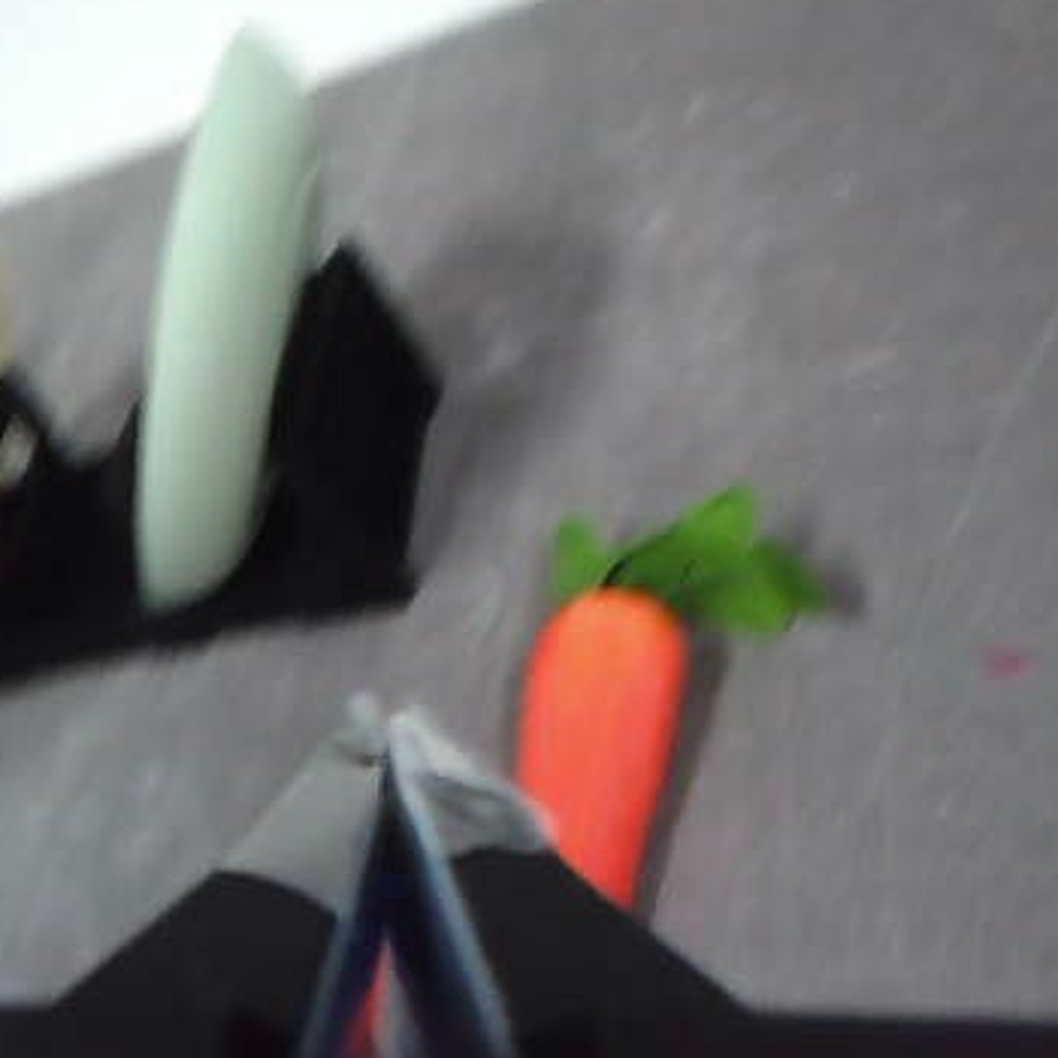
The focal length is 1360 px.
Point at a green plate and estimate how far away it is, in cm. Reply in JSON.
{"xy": [222, 324], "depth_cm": 37.4}
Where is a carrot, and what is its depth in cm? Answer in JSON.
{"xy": [609, 699], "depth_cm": 35.4}
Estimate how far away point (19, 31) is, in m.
0.823
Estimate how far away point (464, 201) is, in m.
0.641
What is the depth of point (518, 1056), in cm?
7.5
